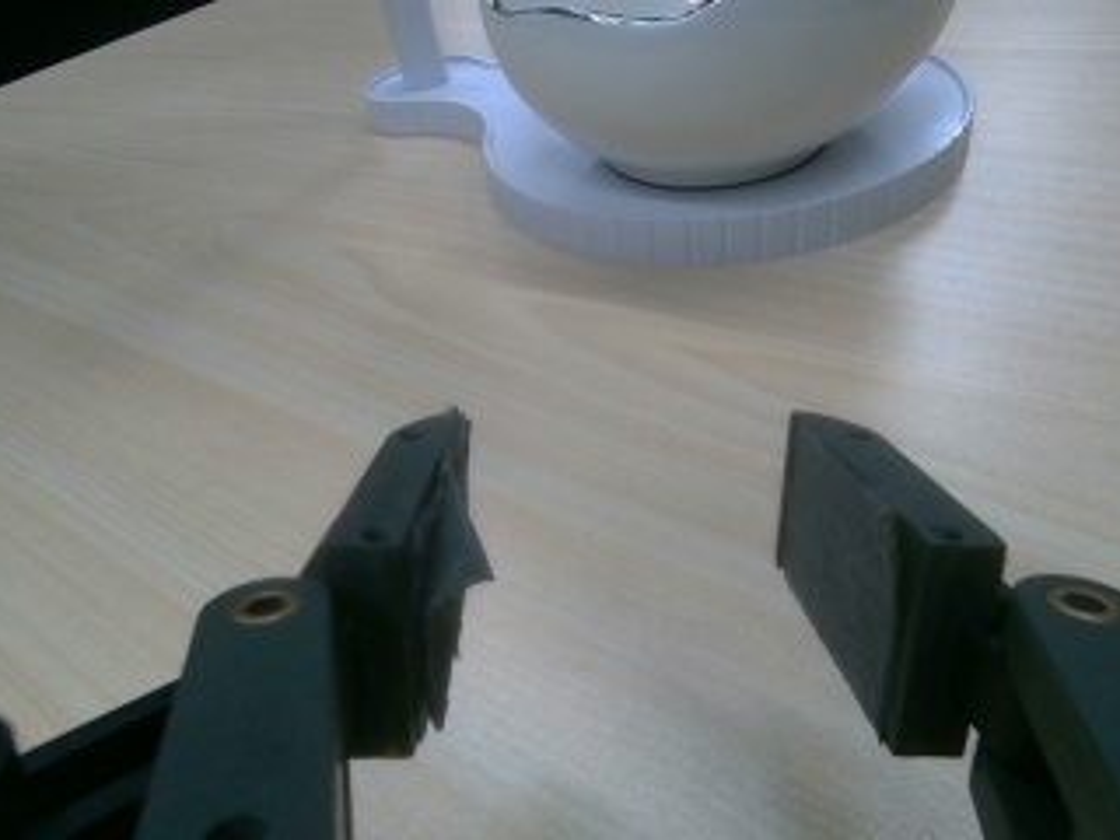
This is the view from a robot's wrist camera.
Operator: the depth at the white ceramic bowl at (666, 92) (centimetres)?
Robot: approx. 18.6 cm
